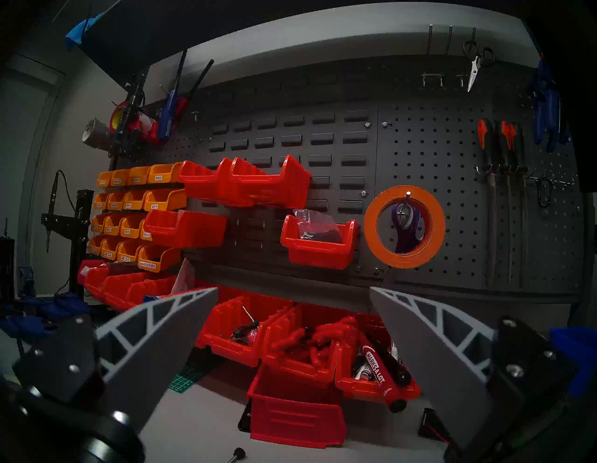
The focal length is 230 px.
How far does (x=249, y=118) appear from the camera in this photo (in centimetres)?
57.5

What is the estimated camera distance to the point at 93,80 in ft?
4.027

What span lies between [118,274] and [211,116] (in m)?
0.490

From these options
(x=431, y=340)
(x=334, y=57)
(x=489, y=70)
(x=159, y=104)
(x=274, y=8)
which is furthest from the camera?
(x=159, y=104)

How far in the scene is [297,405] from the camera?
267 mm

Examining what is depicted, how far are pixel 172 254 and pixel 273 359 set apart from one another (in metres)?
0.412

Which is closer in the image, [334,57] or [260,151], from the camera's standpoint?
[260,151]

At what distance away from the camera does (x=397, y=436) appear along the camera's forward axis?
0.279 meters

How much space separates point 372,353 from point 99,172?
1416 mm

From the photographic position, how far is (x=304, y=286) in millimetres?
491

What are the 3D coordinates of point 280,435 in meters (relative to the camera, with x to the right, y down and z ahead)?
(-0.019, 0.280, 0.268)

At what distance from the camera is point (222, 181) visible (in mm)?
400

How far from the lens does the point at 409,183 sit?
1.415 ft

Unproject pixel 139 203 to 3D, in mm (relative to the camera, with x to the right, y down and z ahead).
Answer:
(-424, -72, 581)

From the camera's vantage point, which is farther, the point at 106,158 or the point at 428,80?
the point at 106,158

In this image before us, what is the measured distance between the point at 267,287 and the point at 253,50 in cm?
81.1

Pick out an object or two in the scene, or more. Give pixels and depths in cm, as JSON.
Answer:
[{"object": "orange tape", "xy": [404, 257], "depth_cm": 30.1}, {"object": "hook", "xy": [407, 193], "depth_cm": 30.0}, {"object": "pegboard", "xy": [452, 145], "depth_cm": 40.7}]

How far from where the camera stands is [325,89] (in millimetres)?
509
